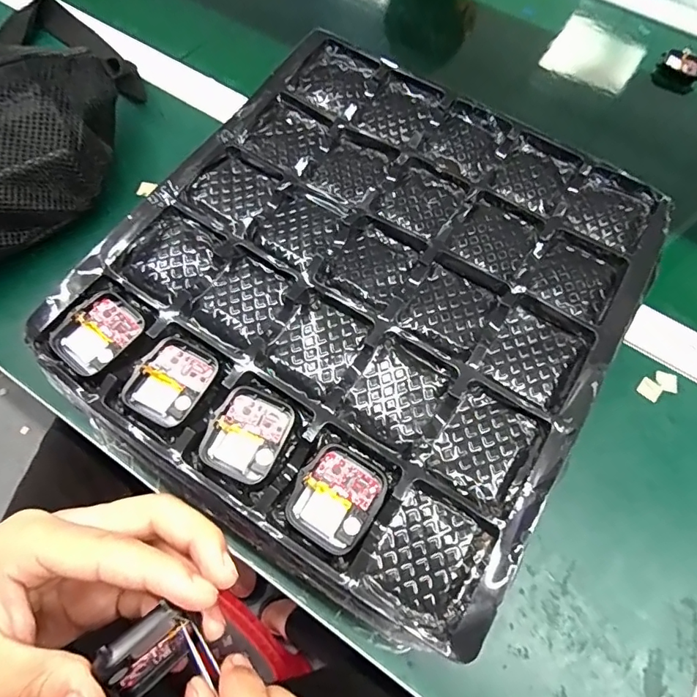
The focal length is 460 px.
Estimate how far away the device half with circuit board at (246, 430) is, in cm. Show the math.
Endpoints: (268, 396), (227, 476)
Actual span ≈ 4.4 cm
Apparent span = √((268 − 227)² + (476 − 396)²) = 90 px
Depth = focal length × actual span ÷ apparent span = 460 × 4.4 ÷ 90 = 22.5 cm
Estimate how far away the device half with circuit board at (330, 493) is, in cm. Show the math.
Endpoints: (366, 461), (311, 540)
Actual span ≈ 4.5 cm
Apparent span = √((366 − 311)² + (540 − 461)²) = 96 px
Depth = focal length × actual span ÷ apparent span = 460 × 4.5 ÷ 96 = 21.6 cm
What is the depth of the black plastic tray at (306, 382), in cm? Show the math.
Endpoints: (28, 317), (525, 552)
Actual span ≈ 31.2 cm
Apparent span = √((525 − 28)² + (552 − 317)²) = 550 px
Depth = focal length × actual span ÷ apparent span = 460 × 31.2 ÷ 550 = 26.1 cm
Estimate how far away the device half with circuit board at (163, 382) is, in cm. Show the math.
Endpoints: (194, 345), (146, 418)
Actual span ≈ 4.5 cm
Apparent span = √((194 − 146)² + (418 − 345)²) = 87 px
Depth = focal length × actual span ÷ apparent span = 460 × 4.5 ÷ 87 = 23.8 cm
